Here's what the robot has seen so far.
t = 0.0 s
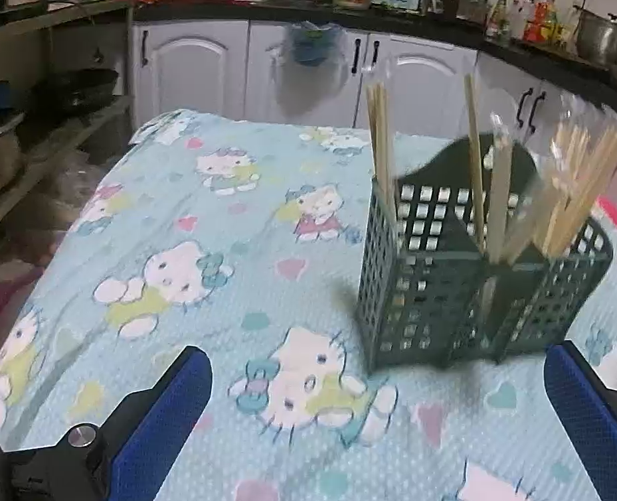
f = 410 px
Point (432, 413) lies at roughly 258 millimeters from the camera.
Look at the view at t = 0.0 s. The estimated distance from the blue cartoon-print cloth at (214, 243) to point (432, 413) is 259 millimeters.
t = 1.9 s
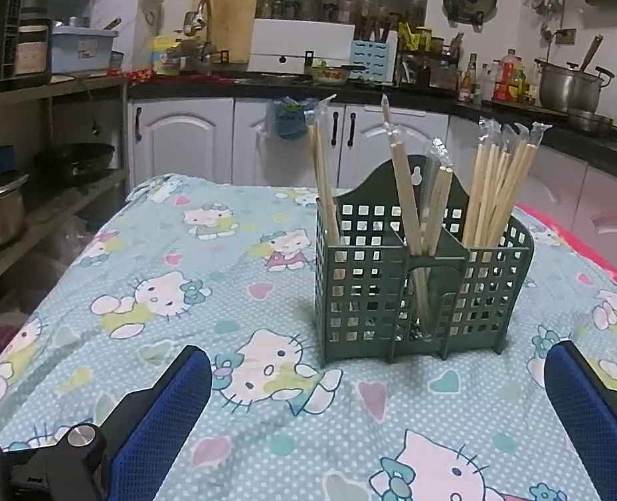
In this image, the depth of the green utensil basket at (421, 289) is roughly 320 millimeters.
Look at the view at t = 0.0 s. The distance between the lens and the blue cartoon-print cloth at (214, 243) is 403 millimeters.
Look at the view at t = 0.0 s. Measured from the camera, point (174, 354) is 284 millimeters away.
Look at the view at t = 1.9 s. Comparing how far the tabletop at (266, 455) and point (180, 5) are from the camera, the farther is point (180, 5).
